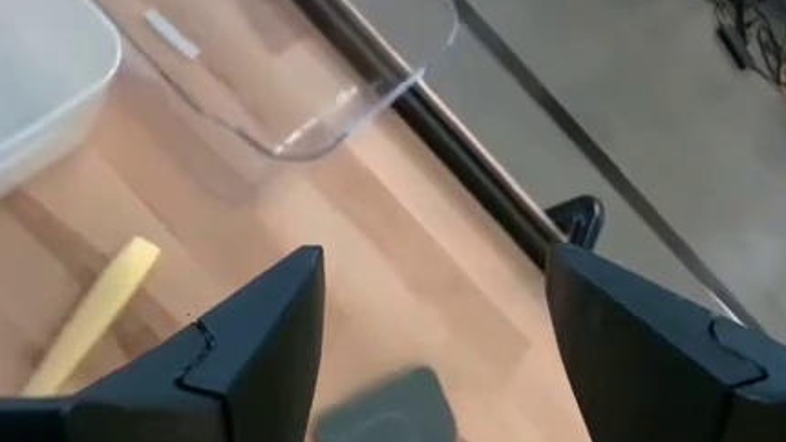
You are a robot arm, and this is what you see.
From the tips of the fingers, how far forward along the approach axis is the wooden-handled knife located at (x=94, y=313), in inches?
around 6.5 inches
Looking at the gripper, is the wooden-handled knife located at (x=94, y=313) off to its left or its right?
left
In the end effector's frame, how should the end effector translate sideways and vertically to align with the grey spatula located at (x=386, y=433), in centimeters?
left 1.5 centimeters / down 21.7 centimeters
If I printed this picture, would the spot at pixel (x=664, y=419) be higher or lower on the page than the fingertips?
lower
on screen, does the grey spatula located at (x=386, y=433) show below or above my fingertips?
below
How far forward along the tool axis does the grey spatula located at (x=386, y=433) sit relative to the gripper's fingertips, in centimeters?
around 18.4 centimeters
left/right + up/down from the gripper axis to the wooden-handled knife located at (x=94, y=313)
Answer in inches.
left 6.5 inches / down 4.7 inches
